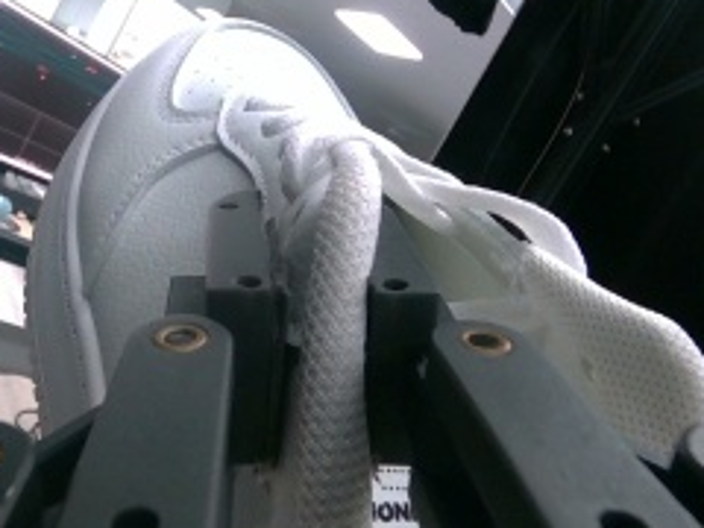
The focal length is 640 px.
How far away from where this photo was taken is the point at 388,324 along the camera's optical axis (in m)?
0.09

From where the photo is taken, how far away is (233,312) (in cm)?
8.5

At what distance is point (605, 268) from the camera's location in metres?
1.52

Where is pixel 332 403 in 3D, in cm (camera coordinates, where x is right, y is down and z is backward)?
(-0.3, 1.9, -8.8)

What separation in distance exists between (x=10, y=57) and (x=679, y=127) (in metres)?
1.49

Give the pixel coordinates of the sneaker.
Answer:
(145,203)

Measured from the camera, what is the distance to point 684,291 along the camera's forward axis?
141.8 centimetres

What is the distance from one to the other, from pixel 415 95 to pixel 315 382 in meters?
4.58

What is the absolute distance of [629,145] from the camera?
1.57 meters

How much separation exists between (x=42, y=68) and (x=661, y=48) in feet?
4.58

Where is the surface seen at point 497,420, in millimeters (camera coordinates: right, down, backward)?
(14, 16, -68)

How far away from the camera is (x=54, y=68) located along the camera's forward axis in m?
1.41

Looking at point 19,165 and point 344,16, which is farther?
point 344,16

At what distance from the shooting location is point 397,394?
0.09 metres

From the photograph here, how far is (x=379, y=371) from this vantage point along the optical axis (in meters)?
0.09

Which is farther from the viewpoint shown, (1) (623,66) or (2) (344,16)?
(2) (344,16)

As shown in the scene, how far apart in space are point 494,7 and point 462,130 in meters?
0.42

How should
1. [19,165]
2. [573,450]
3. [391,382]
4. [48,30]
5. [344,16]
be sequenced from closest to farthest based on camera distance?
1. [573,450]
2. [391,382]
3. [48,30]
4. [19,165]
5. [344,16]
